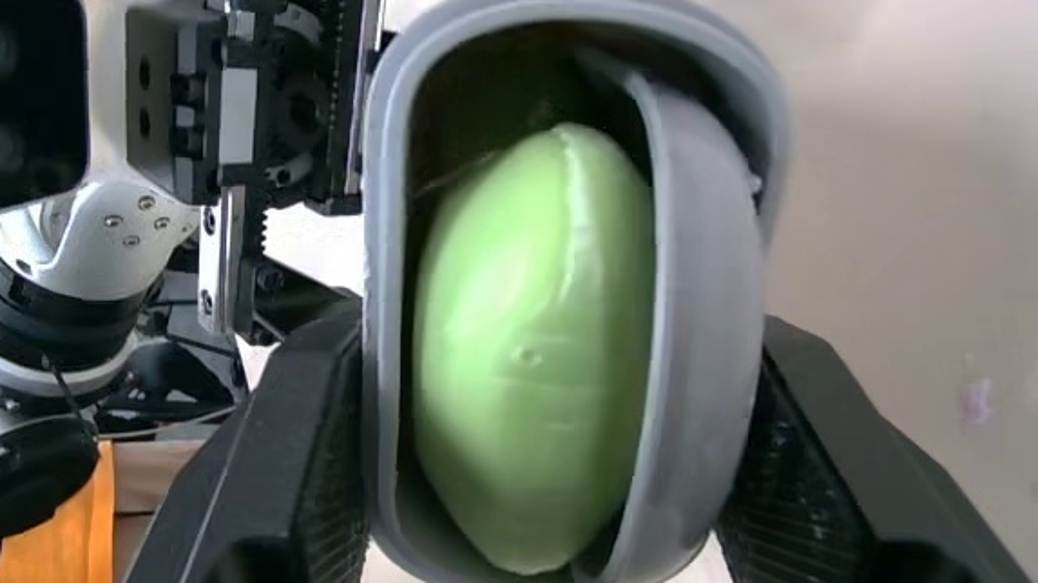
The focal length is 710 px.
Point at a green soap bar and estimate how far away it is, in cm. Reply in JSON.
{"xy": [531, 366], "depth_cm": 6.1}
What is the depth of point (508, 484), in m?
0.065
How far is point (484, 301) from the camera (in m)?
0.062
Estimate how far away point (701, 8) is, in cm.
6.6
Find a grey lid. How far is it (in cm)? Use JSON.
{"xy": [694, 346], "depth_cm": 5.9}
